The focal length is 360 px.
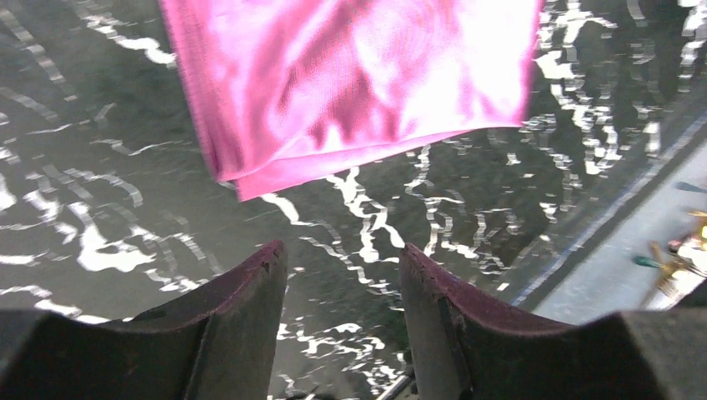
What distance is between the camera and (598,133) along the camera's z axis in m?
0.369

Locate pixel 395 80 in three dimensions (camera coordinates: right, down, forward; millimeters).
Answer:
(33, -84, 246)

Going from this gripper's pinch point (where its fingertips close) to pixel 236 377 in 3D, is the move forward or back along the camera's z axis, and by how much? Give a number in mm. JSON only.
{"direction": "back", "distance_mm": 67}

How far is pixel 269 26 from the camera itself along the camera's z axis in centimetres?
19.8

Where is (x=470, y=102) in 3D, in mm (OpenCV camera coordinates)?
(91, -74, 265)

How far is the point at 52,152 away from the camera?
0.621 feet

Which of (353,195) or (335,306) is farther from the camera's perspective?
(335,306)

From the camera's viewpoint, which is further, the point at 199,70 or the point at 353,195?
the point at 353,195

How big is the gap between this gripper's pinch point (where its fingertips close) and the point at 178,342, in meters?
0.098

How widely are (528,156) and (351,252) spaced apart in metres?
0.193

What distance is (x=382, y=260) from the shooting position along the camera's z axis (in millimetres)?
331

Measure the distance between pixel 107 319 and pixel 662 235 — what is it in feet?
2.403

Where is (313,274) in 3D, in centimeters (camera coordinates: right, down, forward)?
(-2.8, 6.0, 30.5)

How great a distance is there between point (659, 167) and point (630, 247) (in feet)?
0.460

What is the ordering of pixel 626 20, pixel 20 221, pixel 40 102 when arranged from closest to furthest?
pixel 40 102 < pixel 20 221 < pixel 626 20

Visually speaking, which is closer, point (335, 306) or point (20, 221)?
point (20, 221)

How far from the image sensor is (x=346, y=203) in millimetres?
283

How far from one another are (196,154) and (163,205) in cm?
4.0

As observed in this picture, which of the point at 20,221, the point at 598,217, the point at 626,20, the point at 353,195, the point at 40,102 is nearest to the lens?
the point at 40,102

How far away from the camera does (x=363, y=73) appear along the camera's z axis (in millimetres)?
235

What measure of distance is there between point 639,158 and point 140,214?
523 mm

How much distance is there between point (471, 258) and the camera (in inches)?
15.13

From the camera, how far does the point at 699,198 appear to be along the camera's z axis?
54.8 cm

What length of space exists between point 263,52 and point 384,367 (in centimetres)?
36.5

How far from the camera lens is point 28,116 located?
178mm

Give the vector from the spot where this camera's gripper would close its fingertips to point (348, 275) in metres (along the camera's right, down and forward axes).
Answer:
(0.004, 0.047, 0.174)

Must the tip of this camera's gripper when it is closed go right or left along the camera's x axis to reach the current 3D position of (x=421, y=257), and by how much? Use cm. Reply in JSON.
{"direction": "right", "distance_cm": 2.7}
